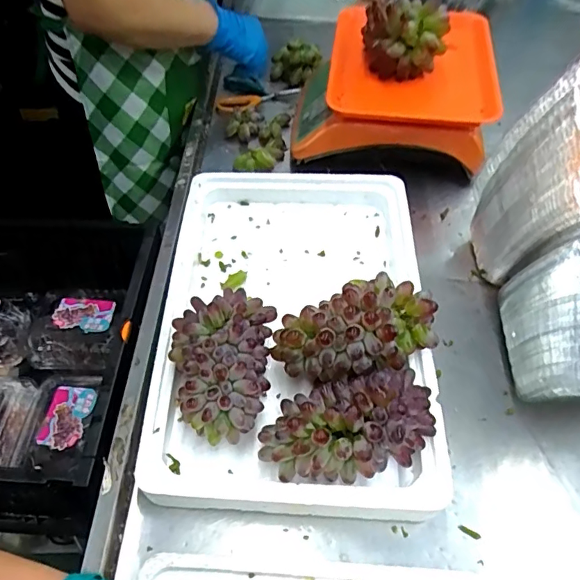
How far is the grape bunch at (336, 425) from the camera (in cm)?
45.4
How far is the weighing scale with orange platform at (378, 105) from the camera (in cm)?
74.2
